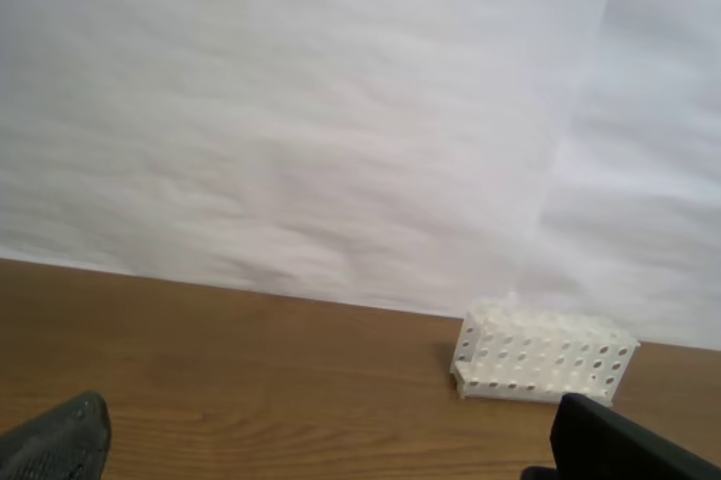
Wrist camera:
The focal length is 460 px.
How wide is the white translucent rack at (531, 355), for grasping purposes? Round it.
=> 10 cm
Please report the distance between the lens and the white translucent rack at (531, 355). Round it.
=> 50 cm
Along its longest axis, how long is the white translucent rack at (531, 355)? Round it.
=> 19 cm
